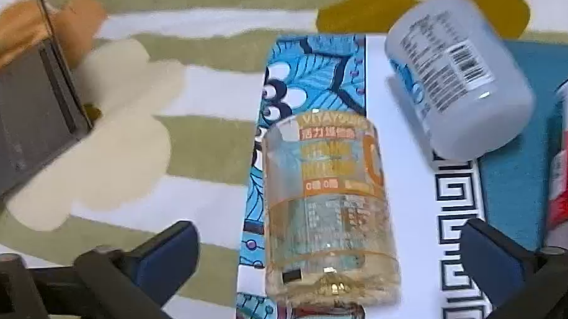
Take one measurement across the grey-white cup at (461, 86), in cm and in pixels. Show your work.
Real span ≈ 8.4 cm
Edges: (419, 3), (494, 150)
Span in the image = √((494 − 419)² + (150 − 3)²) = 165 px
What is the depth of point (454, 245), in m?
0.211
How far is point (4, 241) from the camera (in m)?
0.451
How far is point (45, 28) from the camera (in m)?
0.625
